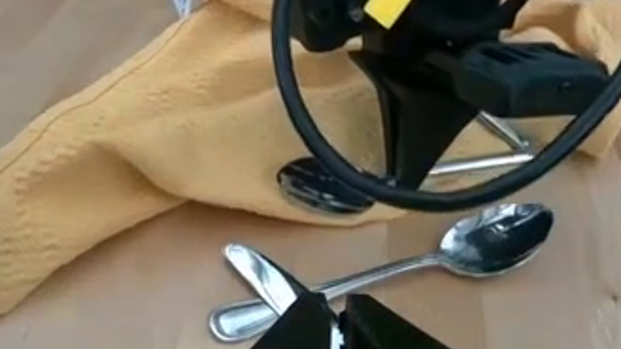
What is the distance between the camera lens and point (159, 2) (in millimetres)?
528

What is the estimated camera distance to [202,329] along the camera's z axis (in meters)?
0.28

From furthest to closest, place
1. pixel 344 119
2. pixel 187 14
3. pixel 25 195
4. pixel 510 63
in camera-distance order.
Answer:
pixel 187 14
pixel 344 119
pixel 25 195
pixel 510 63

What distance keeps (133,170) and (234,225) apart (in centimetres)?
6.1

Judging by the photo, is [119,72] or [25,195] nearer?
[25,195]

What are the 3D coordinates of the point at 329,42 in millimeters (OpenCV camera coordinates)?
(7, -56, 268)

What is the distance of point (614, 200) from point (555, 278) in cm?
7.6

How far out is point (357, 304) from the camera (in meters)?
0.10

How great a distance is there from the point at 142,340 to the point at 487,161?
0.22 metres

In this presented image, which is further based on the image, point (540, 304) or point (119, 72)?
point (119, 72)

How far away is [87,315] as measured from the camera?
10.97 inches

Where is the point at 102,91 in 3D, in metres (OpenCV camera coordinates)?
(-0.137, -0.055, 0.398)

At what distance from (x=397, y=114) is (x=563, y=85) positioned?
3.03 inches

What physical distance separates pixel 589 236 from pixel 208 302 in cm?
20.4

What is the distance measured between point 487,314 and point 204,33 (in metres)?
0.28

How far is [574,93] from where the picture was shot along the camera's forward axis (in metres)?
0.24

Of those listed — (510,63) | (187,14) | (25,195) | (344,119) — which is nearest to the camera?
(510,63)

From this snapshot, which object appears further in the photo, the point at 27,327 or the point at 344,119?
the point at 344,119

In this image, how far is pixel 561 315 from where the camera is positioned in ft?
0.96

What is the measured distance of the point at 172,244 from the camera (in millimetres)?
316

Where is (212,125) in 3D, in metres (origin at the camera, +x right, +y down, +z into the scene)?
(-0.056, -0.027, 0.345)

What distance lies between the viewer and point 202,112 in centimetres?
35.5

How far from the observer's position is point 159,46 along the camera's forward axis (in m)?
0.44
